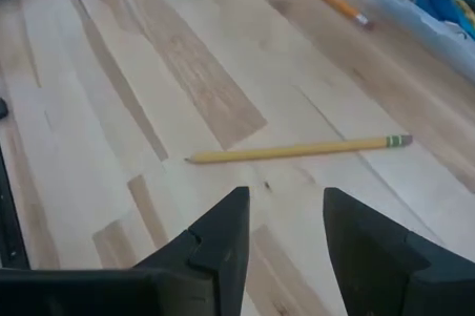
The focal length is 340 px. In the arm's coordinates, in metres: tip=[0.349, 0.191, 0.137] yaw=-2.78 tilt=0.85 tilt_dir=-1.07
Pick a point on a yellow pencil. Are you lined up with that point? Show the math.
Yellow pencil: at (296, 148)
Spot straight below the gripper: (301, 265)
Error right in the image ~ 0.002 m
Error up in the image ~ 0.095 m
Image right, in the arm's axes = (cos(yaw), sin(yaw)) = (cos(-2.78), sin(-2.78)) = (-0.935, -0.354)
Image up, in the arm's axes = (-sin(yaw), cos(yaw)) = (0.354, -0.935)
Move = error right * image right + error up * image up = 0.002 * (-0.935, -0.354) + 0.095 * (0.354, -0.935) = (0.032, -0.090) m
Goal = tip + move = (0.349, 0.191) + (0.032, -0.090) = (0.381, 0.101) m
Length of the move = sqrt(0.032**2 + (-0.090)**2) = 0.096 m
Lined up (within 0.02 m)? 0.096 >= 0.02, so no
